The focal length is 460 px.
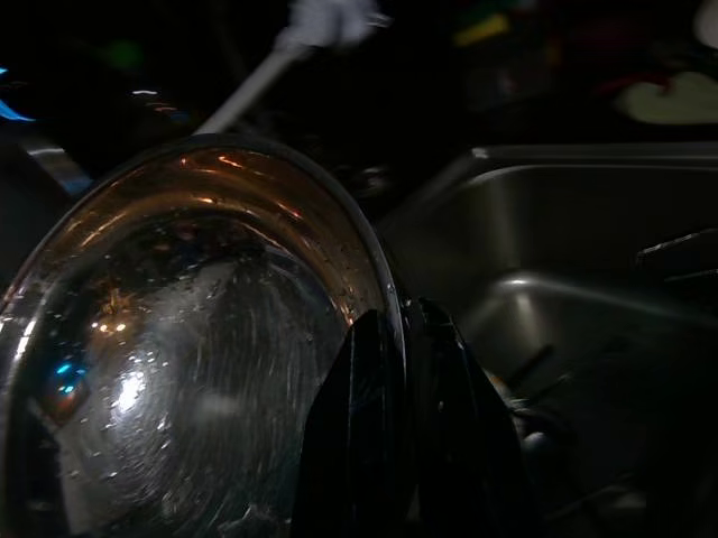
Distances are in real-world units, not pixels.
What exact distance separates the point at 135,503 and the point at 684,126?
540 mm

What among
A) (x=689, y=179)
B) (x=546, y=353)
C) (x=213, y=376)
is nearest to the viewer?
(x=213, y=376)

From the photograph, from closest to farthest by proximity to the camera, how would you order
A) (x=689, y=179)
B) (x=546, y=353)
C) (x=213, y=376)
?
(x=213, y=376) < (x=689, y=179) < (x=546, y=353)

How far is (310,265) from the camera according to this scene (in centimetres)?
14.2

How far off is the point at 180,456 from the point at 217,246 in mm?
73

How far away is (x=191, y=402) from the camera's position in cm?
15.7

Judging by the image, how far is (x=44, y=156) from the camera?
0.338 meters

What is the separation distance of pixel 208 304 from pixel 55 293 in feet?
0.211

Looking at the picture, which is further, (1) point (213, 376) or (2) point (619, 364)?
(2) point (619, 364)

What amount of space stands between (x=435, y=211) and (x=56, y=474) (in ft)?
1.489

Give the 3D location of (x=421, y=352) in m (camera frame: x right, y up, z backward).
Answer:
(0.011, -0.016, -0.084)

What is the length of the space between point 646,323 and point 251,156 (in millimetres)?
530

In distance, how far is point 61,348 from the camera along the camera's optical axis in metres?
0.177

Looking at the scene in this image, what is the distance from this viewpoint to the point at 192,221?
16.9 centimetres

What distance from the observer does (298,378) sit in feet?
0.449

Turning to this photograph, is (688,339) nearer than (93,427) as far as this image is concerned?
No

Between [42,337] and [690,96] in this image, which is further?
[690,96]

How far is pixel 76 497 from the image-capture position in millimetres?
156

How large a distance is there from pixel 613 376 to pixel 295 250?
46.6 centimetres

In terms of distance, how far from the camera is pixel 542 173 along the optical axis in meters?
0.545

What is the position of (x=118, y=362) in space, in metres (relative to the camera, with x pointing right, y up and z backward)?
(-0.094, -0.038, -0.175)

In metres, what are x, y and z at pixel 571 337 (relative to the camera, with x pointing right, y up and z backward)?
(0.249, -0.088, -0.547)

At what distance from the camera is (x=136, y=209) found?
0.566ft
